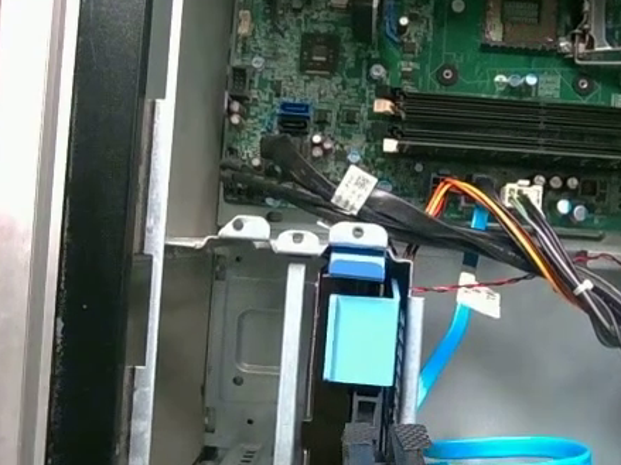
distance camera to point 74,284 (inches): 6.2
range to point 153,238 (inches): 6.4
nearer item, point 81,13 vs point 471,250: point 81,13
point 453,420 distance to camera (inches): 12.6
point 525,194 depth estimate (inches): 10.8
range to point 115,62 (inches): 6.2
